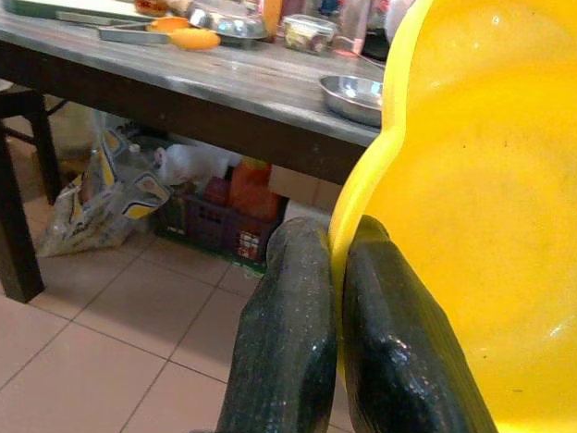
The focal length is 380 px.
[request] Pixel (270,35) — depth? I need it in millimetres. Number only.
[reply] 859
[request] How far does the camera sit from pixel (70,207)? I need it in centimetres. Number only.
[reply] 114.4
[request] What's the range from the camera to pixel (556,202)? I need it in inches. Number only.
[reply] 5.3
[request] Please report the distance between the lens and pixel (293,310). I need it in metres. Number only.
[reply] 0.061
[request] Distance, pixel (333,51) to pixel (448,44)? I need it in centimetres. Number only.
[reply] 89.2
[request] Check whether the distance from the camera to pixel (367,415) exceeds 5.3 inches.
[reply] No
